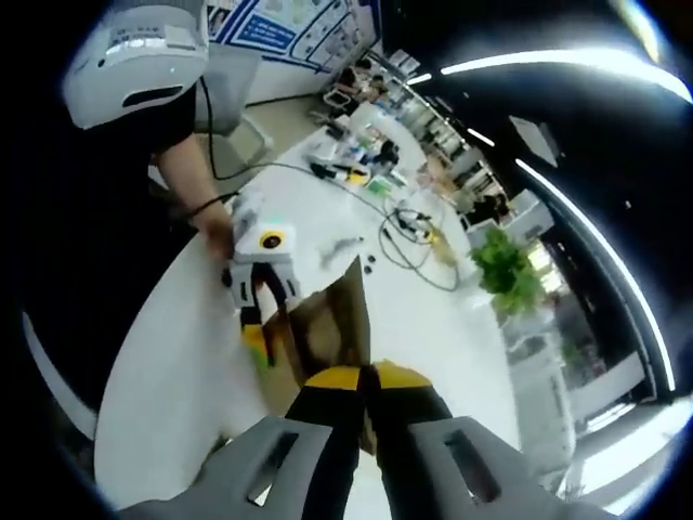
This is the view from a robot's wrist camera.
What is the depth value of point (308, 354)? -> 0.160 metres
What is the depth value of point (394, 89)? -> 4.385 metres
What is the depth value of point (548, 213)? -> 4.029 metres
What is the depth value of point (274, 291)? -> 0.277 metres
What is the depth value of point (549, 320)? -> 1.984 metres
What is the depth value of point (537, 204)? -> 4.136 metres
